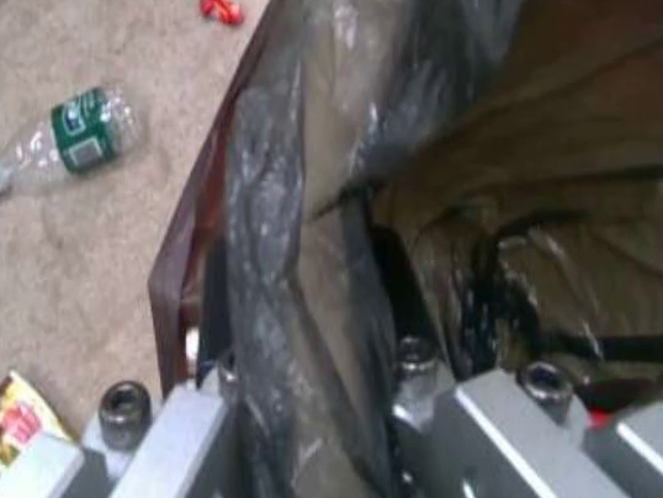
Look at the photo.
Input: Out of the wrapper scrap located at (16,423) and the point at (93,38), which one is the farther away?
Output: The point at (93,38) is the more distant one.
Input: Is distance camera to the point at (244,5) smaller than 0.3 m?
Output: no
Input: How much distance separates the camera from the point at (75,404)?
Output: About 0.569 m.
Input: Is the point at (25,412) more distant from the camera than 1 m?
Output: no
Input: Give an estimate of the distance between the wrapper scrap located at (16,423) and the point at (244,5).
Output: Roughly 0.476 m in a straight line.
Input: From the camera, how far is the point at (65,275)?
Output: The point at (65,275) sits about 0.634 m away.
